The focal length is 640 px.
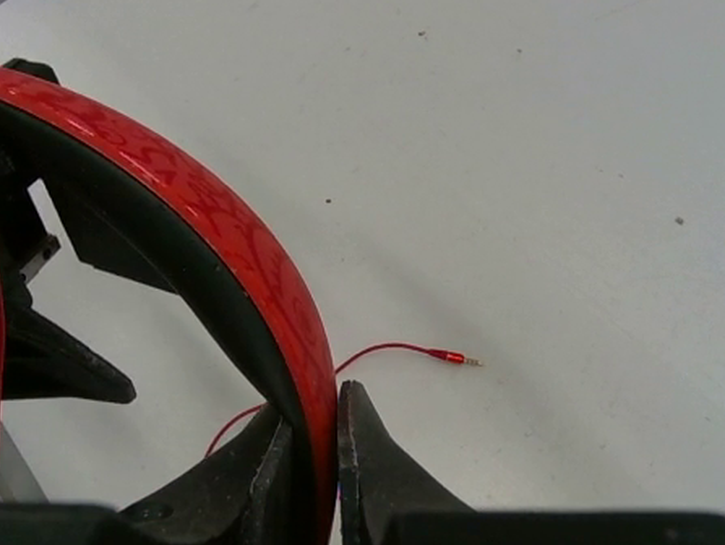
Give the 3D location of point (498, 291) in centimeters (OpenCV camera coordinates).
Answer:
(10.0, 1.4, 47.1)

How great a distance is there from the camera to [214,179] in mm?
118

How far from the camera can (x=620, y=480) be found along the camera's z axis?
0.40 meters

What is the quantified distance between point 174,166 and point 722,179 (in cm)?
48.2

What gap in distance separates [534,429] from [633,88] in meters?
0.30

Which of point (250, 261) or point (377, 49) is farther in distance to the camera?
point (377, 49)

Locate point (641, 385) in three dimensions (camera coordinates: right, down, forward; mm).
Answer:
(187, 76, 422)

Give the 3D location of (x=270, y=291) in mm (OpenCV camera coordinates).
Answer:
(-16, 3, 110)

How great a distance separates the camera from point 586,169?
1.662 ft

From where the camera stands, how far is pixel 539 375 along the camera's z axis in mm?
436

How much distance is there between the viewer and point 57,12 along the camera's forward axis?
71.6 cm

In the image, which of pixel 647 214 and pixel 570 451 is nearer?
pixel 570 451

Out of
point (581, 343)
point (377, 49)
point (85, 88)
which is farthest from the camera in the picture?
point (85, 88)

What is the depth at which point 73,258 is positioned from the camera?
1.812ft

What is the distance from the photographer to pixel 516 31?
586 millimetres

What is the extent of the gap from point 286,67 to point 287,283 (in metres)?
0.54

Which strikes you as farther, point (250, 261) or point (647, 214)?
point (647, 214)

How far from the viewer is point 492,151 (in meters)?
0.53

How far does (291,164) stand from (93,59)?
275 mm

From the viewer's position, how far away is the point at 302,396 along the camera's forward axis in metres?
0.11

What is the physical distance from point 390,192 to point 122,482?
1.001 feet

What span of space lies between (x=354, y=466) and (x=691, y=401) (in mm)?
392

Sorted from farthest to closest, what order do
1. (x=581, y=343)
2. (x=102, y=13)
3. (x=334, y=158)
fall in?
(x=102, y=13)
(x=334, y=158)
(x=581, y=343)
